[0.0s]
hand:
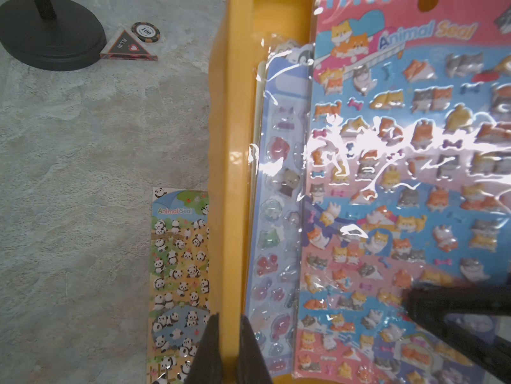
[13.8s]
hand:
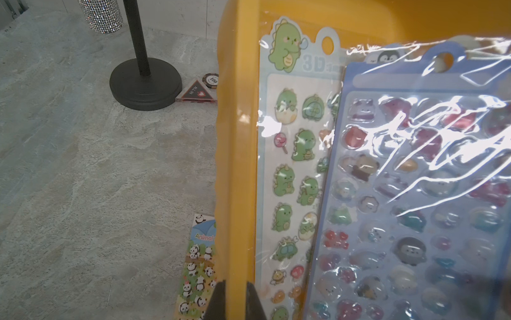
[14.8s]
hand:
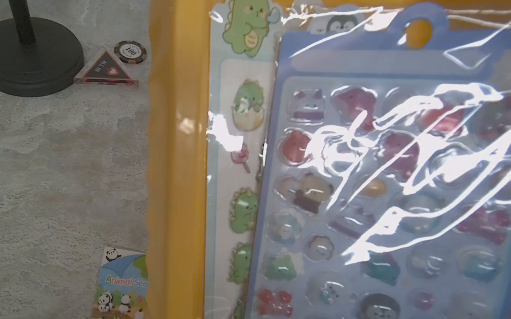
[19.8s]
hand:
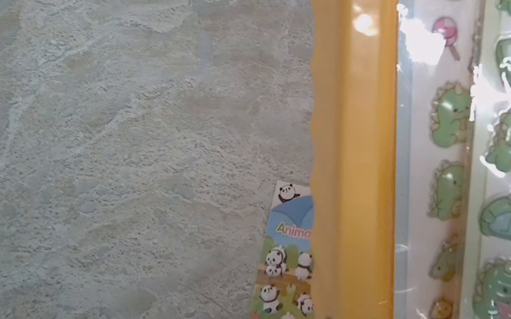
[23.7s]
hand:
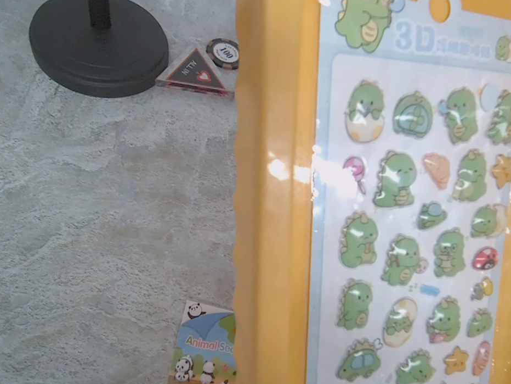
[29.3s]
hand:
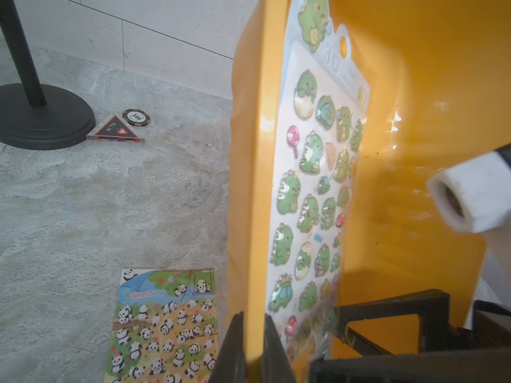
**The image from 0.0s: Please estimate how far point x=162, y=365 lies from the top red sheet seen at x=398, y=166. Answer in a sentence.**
The actual distance between point x=162, y=365 and the top red sheet seen at x=398, y=166 is close to 0.20 m.

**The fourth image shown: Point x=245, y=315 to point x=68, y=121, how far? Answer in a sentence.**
As the crow flies, point x=245, y=315 to point x=68, y=121 is 0.13 m.

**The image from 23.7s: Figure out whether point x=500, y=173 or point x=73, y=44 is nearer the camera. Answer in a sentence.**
Of point x=73, y=44 and point x=500, y=173, the lower depth value goes to point x=500, y=173.

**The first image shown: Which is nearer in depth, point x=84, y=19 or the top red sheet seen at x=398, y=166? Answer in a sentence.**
Looking at point x=84, y=19 and the top red sheet seen at x=398, y=166, the camera sits closer to the top red sheet seen at x=398, y=166.

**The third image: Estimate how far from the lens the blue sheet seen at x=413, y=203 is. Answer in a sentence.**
From the lens, the blue sheet seen at x=413, y=203 is about 0.13 m away.

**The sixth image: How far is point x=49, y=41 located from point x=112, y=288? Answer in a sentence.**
distance from point x=49, y=41 to point x=112, y=288 is roughly 0.42 m

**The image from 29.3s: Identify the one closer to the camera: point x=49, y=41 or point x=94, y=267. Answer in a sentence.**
Comparing point x=49, y=41 with point x=94, y=267, the nearer to the camera is point x=94, y=267.

